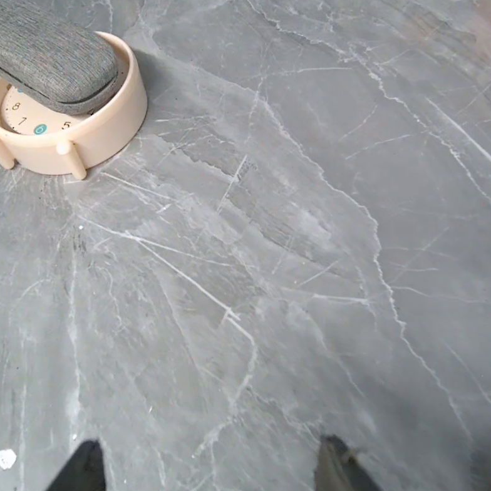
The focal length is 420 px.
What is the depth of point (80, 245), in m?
0.29
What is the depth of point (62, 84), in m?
0.29
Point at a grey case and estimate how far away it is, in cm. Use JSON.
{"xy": [62, 66], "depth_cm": 29.7}
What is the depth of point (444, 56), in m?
0.33
